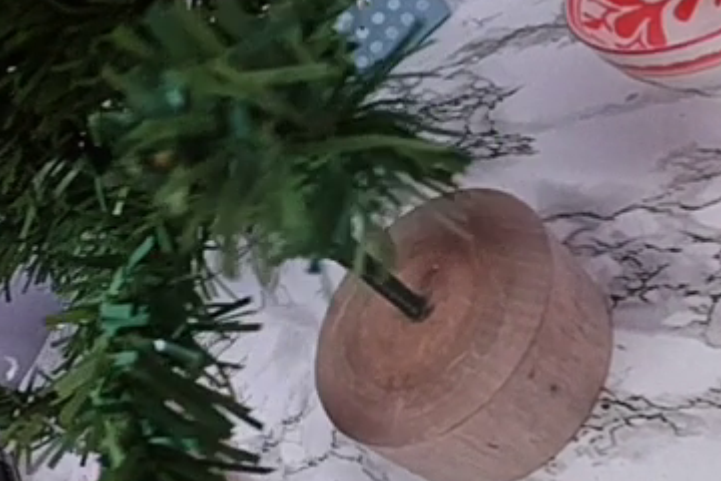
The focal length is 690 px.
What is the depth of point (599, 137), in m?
0.314
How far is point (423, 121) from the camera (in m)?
0.415
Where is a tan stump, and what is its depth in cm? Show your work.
Location: (473, 395)
Edges: (377, 450), (559, 245)
Size in the image = sqrt((559 - 377)^2 + (450 - 245)^2) = 274 px
Real size ≈ 9.3 cm
Depth = focal length * real size / size in the image = 690 * 9.3 / 274 = 23.4 cm
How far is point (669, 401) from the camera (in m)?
0.228
